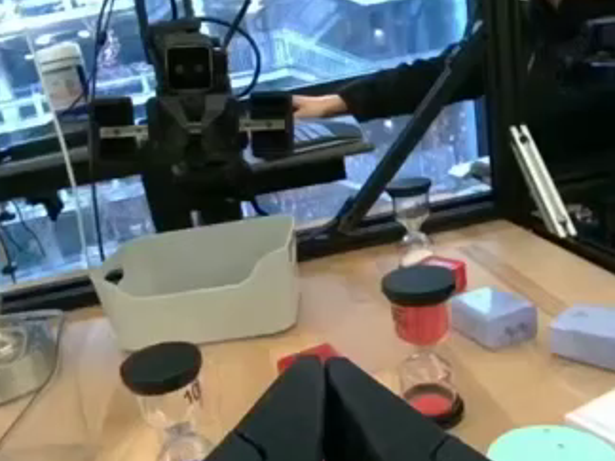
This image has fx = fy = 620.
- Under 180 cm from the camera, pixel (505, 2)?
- Yes
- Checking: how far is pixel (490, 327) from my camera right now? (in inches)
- The camera is 19.0 in from pixel (490, 327).
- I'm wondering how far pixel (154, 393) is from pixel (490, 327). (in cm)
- Close to 27.6 cm.
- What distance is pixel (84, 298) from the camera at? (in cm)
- Somewhere near 74.0 cm.
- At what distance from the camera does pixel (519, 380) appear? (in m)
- About 0.443 m from the camera.
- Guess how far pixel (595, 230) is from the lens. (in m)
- Estimated at 0.831 m.
